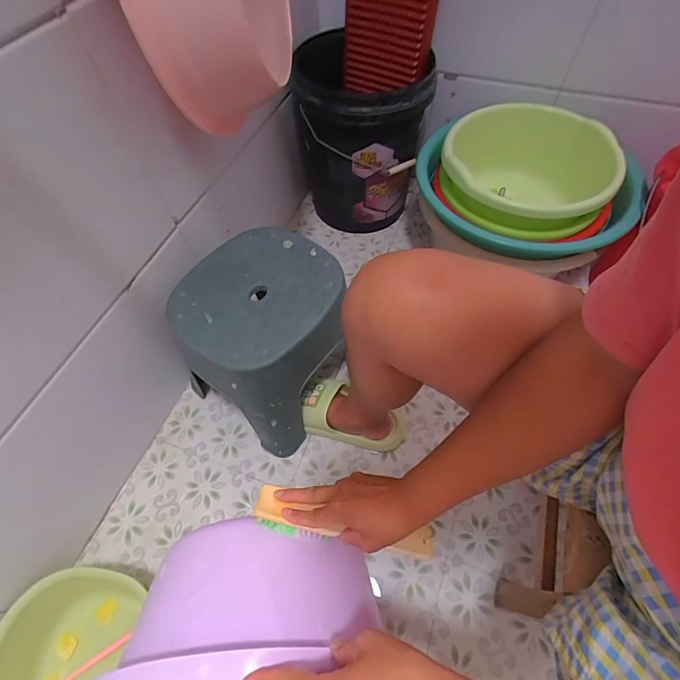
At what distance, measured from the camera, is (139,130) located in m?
0.593

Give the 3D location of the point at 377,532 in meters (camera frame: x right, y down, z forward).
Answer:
(0.037, 0.189, 0.369)

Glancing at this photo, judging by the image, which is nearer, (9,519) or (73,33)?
(73,33)

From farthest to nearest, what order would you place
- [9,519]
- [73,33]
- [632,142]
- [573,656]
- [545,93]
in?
[545,93]
[632,142]
[9,519]
[73,33]
[573,656]

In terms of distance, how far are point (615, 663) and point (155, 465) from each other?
0.738 meters

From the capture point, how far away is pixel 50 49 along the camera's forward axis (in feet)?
1.454

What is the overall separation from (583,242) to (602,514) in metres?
0.541

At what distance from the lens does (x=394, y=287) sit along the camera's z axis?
1.104 ft

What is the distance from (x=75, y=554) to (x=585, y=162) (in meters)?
1.347

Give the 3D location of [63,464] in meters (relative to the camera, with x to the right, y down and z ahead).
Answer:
(-0.490, 0.221, 0.666)

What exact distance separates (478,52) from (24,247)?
91.6 centimetres

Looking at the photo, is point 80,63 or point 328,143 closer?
point 80,63

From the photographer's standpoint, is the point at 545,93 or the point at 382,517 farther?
the point at 545,93

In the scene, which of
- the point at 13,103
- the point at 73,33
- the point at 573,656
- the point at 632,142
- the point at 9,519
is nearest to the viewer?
the point at 573,656

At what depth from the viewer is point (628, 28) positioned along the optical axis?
2.605 feet

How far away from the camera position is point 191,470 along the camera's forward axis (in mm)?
740

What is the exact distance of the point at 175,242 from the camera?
682mm

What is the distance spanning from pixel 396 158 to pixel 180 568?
34.76 inches

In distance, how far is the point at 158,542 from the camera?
67.3cm

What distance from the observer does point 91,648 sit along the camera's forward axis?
596 mm

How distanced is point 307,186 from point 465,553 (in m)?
0.957

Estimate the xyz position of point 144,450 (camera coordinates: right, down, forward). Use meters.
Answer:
(-0.396, 0.223, 0.764)

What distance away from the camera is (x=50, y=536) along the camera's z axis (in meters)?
0.644
